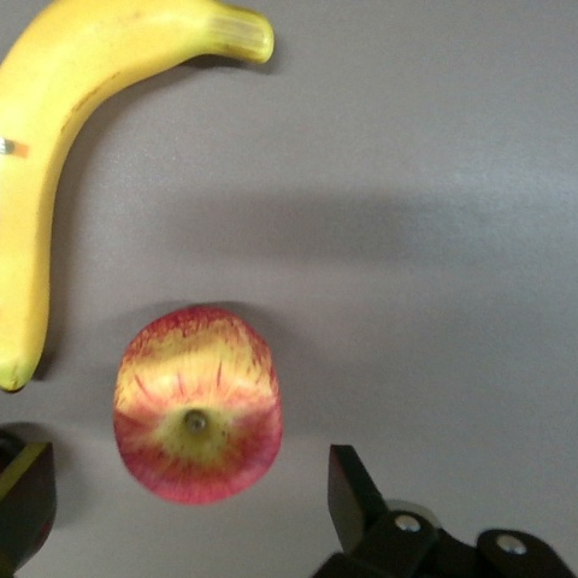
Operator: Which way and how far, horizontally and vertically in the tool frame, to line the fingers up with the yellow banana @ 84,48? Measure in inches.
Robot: Go 1.6 in to the left and 6.0 in up.
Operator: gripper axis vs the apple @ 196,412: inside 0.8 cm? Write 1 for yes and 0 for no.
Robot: 0
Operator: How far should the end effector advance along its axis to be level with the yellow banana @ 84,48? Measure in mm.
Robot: 20 mm from the fingertips.
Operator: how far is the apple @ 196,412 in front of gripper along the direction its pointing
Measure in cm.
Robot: 0.8 cm along the approach axis.
